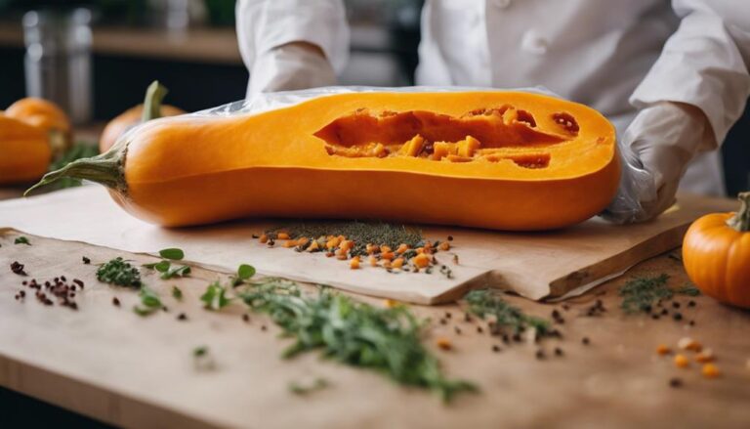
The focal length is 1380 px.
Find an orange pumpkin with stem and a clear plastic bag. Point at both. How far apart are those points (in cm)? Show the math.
Orange pumpkin with stem: pixel (371, 164), depth ≈ 92.5 cm
Clear plastic bag: pixel (613, 211), depth ≈ 95.7 cm
Offset in the image plane ≈ 17.1 cm
Depth offset = 95.7 − 92.5 = 3.2 cm
Straight-line distance = √(offset in the image plane² + depth offset²) = √(17.1² + 3.2²) = 17.4 cm
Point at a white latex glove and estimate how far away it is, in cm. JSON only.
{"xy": [657, 159], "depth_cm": 95.8}
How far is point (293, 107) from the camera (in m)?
0.945
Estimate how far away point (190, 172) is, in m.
0.935
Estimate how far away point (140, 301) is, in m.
0.807
